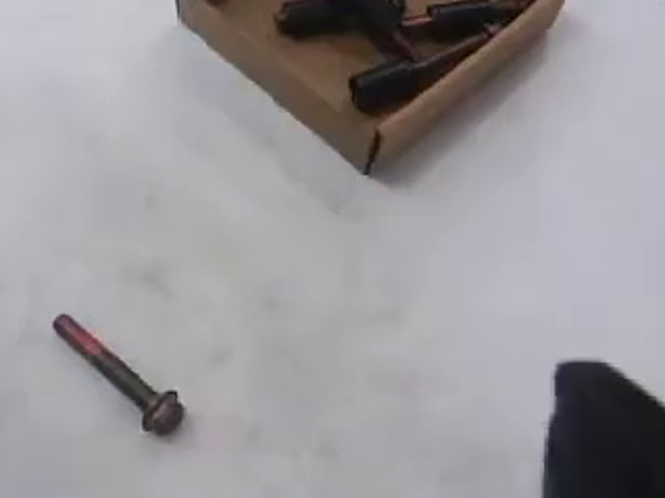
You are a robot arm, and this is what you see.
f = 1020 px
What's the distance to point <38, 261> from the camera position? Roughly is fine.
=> 479 mm
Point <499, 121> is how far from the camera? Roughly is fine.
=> 538 mm
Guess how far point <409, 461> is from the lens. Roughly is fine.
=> 446 mm
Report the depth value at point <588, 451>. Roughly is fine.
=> 112 mm
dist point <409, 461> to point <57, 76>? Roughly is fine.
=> 270 mm
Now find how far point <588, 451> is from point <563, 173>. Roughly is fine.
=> 427 mm
